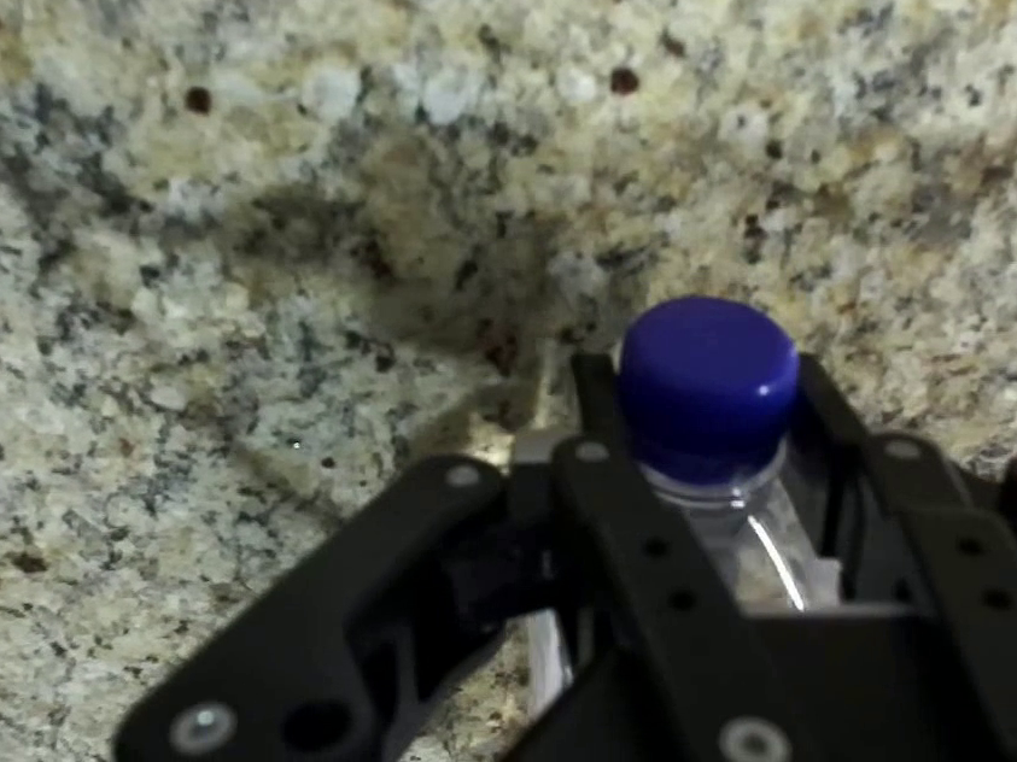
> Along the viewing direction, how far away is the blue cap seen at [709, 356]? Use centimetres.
~14.5 cm.
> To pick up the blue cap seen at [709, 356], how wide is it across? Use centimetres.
~2.8 cm.
